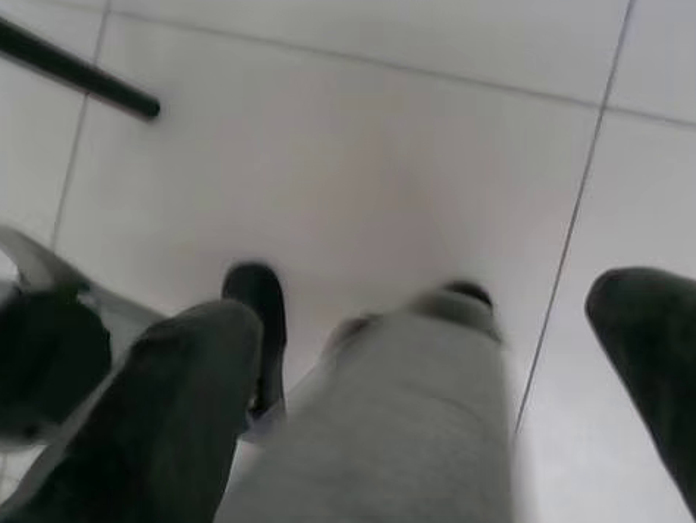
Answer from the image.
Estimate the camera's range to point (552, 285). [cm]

Roughly 56.3 cm from the viewpoint.

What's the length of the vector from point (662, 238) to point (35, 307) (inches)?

I get 20.4 in.

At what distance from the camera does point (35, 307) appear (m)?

Somewhere near 0.330 m.

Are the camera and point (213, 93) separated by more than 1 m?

No.

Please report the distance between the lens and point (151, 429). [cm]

Roughly 6.6 cm from the viewpoint.

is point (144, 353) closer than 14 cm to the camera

Yes.

